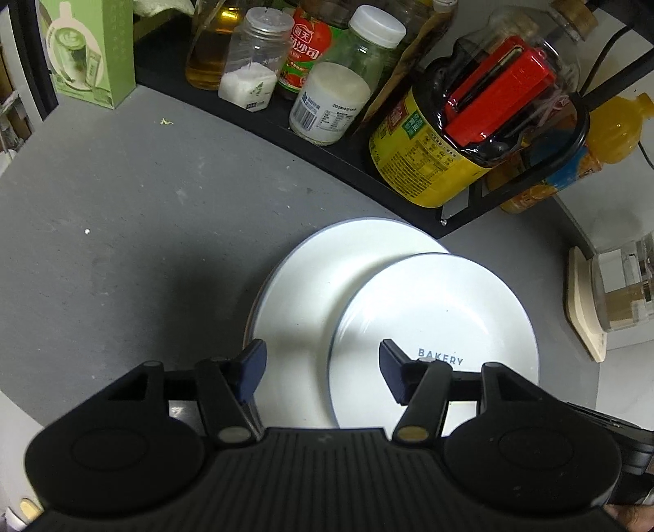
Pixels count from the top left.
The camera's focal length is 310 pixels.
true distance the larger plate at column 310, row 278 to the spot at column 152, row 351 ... 122mm
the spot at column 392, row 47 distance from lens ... 169mm
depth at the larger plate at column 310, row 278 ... 191mm
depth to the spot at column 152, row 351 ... 178mm
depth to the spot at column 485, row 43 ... 142mm
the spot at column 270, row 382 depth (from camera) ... 165mm
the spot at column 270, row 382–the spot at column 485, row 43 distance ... 266mm
